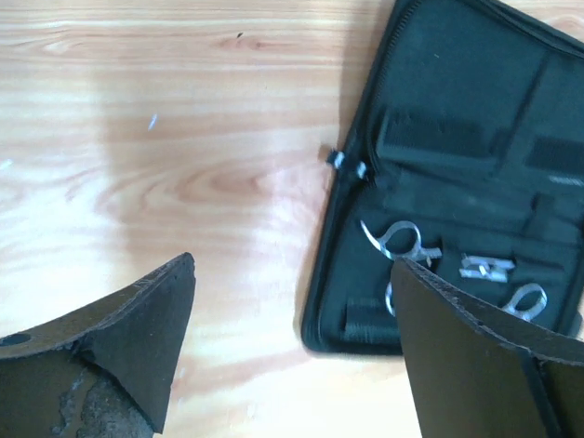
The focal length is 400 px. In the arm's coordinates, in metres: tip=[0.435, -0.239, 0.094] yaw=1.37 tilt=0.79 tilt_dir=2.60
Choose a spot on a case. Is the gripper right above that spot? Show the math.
Case: pixel (510, 130)
Going straight down, the gripper lands at: (249, 230)
Error right in the picture ~ 0.155 m
Error up in the picture ~ 0.057 m
Picture right, in the arm's axes = (cos(yaw), sin(yaw)) = (cos(1.37), sin(1.37)) = (0.199, 0.980)
Picture up, in the arm's axes = (-sin(yaw), cos(yaw)) = (-0.980, 0.199)
Move = error right * picture right + error up * picture up = 0.155 * (0.199, 0.980) + 0.057 * (-0.980, 0.199) = (-0.025, 0.163) m
Goal = tip + move = (0.435, -0.239) + (-0.025, 0.163) = (0.410, -0.076) m
Length of the move = sqrt((-0.025)**2 + 0.163**2) = 0.165 m
Lined up (within 0.02 m)? 0.165 >= 0.02, so no
